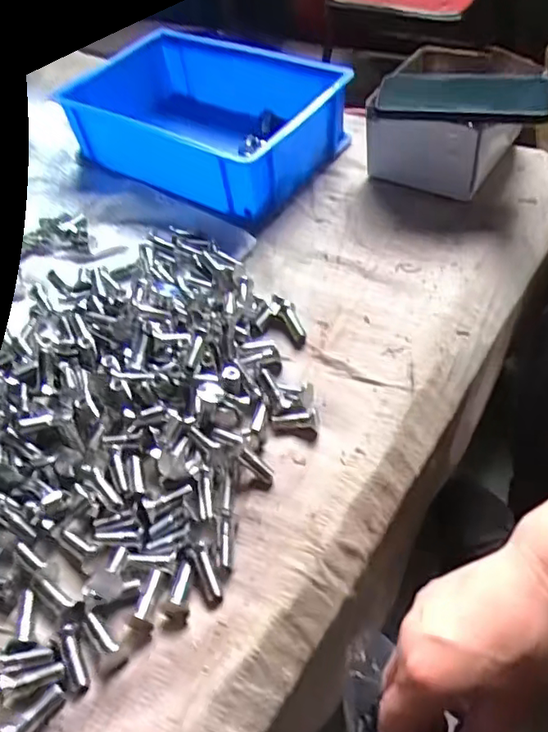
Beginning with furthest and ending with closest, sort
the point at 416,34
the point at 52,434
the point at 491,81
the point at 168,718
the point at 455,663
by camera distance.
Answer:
the point at 416,34
the point at 491,81
the point at 52,434
the point at 168,718
the point at 455,663

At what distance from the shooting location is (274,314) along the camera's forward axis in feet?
1.714

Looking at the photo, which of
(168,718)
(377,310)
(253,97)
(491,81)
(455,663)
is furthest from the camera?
(253,97)

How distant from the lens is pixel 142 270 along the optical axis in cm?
58.5

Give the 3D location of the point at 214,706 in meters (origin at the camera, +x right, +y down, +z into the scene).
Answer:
(-0.034, 0.191, 0.331)

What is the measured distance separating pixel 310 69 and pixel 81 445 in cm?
49.8

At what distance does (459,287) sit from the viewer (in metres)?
0.532

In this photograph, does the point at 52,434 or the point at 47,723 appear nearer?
the point at 47,723

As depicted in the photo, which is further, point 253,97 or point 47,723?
point 253,97

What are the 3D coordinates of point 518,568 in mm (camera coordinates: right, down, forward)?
(117, 97, 282)

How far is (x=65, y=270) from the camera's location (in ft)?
1.980

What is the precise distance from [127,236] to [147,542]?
34.4 cm

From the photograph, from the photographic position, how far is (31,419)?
44.4 centimetres

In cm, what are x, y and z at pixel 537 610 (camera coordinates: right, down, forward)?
(11.9, 11.0, 26.5)

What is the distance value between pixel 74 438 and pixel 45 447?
0.022 m

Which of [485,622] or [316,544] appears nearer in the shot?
[485,622]

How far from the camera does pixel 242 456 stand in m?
0.416

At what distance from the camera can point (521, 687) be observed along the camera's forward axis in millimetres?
267

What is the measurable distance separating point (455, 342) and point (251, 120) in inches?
17.02

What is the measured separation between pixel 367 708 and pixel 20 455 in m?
0.395

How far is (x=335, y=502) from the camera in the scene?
1.336 ft

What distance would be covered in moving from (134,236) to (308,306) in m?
0.221

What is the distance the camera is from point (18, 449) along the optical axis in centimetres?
44.3
